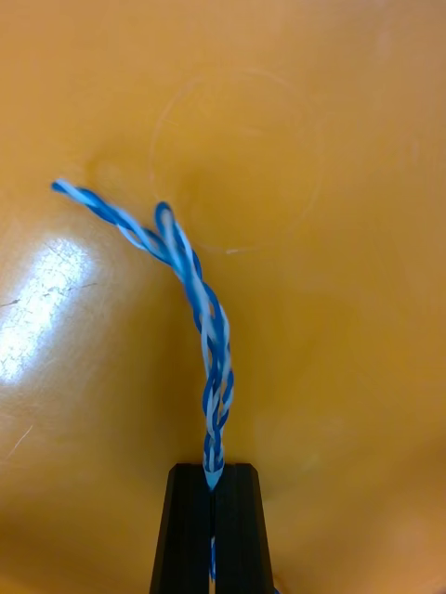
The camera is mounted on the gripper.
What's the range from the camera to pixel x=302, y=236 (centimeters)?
It's about 7.4cm away.

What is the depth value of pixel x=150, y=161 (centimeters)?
Maybe 7.0cm.

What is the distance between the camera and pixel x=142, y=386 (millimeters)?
Depth: 90mm.

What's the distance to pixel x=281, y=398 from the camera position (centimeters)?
About 9.0cm from the camera.

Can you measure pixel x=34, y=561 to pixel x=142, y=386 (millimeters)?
It's about 82mm.

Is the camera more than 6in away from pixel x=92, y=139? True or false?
False

